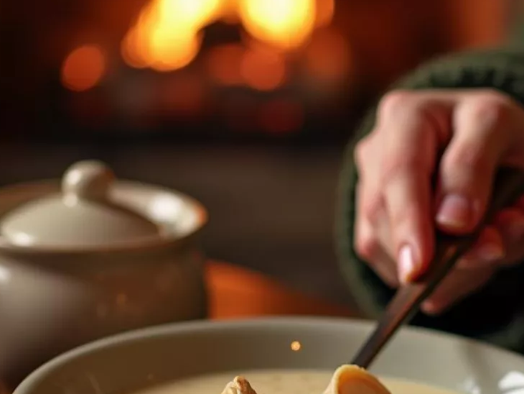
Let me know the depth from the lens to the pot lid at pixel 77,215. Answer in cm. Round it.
75

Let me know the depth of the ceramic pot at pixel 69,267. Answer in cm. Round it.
73

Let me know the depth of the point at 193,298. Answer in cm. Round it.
76

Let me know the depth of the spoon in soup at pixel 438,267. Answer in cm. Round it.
69

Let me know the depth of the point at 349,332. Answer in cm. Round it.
70

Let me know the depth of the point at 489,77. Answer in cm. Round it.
83

